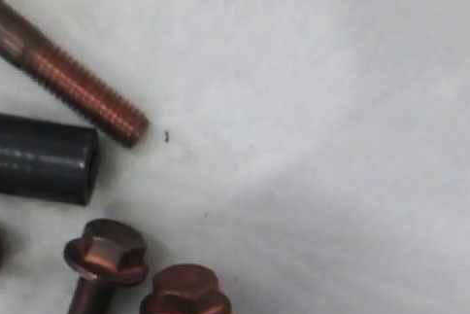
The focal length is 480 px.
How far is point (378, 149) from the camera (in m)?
0.113
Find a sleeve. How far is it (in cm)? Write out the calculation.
Pixel: (11, 155)
Edges: (4, 193), (16, 115)
Size in the image = sqrt((16 - 4)^2 + (193 - 115)^2) = 79 px
Actual size: about 1.7 cm
Depth = focal length * actual size / size in the image = 480 * 1.7 / 79 = 10.3 cm
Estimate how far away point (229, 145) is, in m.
0.112
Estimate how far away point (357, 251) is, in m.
0.121
